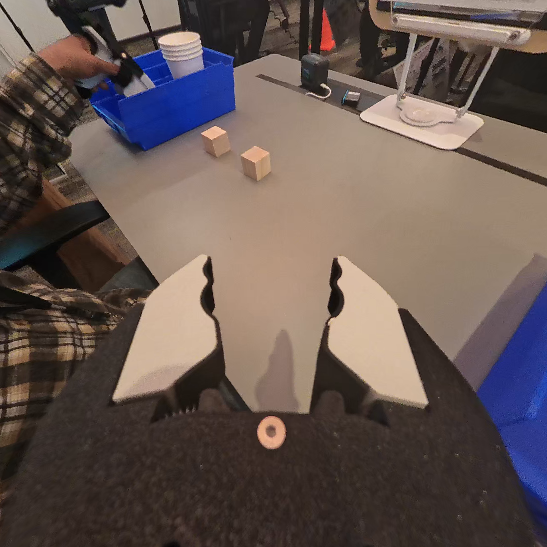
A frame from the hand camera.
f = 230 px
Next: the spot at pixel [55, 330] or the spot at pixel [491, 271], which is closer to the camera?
the spot at pixel [55, 330]
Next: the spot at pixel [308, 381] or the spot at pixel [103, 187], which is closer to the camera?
the spot at pixel [308, 381]
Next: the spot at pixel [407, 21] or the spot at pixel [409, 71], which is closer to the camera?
the spot at pixel [407, 21]
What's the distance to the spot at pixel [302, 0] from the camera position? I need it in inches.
77.1 inches
